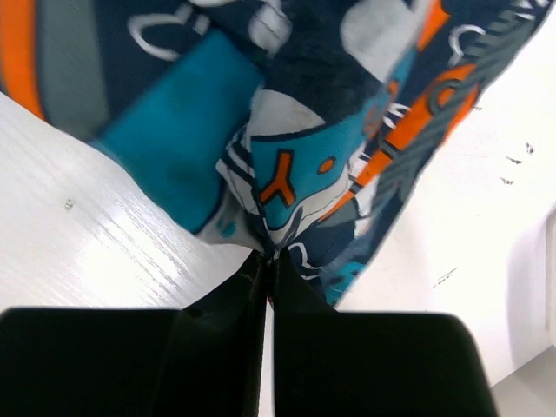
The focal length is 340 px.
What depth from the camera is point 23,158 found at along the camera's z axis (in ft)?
0.381

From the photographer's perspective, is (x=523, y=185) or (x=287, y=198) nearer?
(x=287, y=198)

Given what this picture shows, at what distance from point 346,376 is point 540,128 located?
23.3 cm

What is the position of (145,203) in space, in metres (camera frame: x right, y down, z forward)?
(-0.057, -0.001, 0.139)

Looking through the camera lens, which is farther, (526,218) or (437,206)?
(526,218)

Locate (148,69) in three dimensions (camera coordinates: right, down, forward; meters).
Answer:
(-0.039, -0.039, 0.096)

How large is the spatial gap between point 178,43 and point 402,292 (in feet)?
0.670

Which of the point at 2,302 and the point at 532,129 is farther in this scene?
the point at 532,129

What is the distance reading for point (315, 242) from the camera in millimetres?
157

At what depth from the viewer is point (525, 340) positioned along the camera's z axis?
35.0 cm

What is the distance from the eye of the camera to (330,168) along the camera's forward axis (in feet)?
0.355

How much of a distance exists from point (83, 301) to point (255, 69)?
0.127 meters

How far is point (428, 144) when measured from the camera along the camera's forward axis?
6.55 inches

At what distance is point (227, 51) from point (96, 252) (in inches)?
3.90

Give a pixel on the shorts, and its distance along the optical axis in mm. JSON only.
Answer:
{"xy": [295, 182], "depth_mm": 108}

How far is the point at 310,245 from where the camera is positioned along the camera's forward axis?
156 mm

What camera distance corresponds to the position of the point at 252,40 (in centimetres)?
10.2

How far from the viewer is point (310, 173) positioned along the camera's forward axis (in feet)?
0.350
